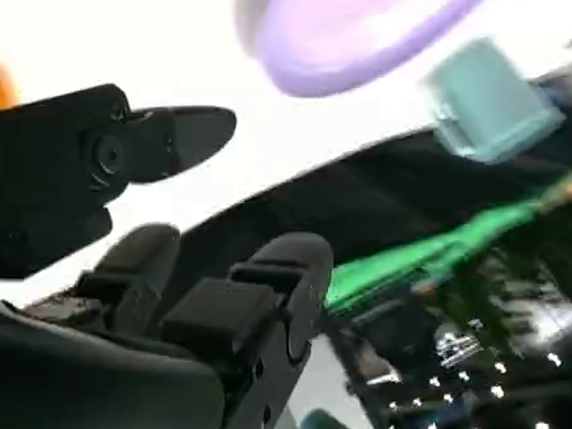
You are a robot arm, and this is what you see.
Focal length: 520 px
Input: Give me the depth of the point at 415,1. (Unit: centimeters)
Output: ~37.5 cm
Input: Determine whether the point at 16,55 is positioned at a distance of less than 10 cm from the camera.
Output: no
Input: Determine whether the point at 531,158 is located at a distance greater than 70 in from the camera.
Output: no
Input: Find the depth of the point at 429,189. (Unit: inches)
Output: ~39.0 in
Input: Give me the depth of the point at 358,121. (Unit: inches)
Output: ~21.9 in
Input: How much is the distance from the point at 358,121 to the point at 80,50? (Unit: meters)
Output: ~0.343 m
